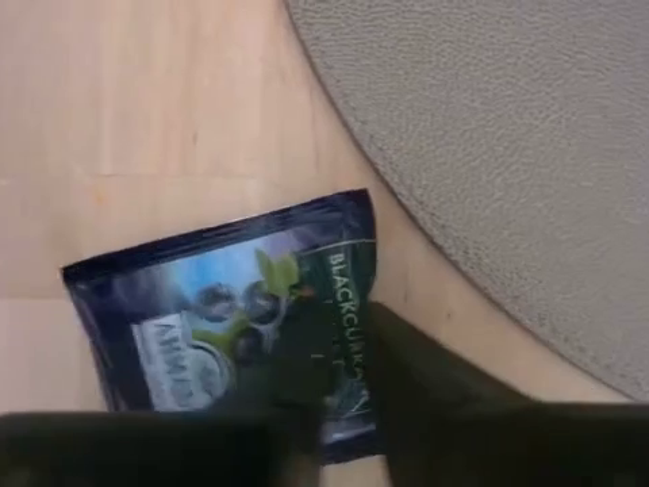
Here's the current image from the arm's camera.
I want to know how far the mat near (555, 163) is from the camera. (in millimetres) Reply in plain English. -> The mat near (555, 163) has a depth from the camera of 97 mm.
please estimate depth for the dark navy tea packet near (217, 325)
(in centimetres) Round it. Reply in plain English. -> From the viewpoint of this photo, the dark navy tea packet near (217, 325) is 9 cm away.
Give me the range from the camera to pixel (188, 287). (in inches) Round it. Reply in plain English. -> Pixel (188, 287) has a depth from the camera of 3 in.
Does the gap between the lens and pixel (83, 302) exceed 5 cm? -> yes
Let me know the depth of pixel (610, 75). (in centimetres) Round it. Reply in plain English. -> Pixel (610, 75) sits 10 cm from the camera.
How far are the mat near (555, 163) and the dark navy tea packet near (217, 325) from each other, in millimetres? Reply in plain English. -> Measured in 3D, the distance from the mat near (555, 163) to the dark navy tea packet near (217, 325) is 80 mm.
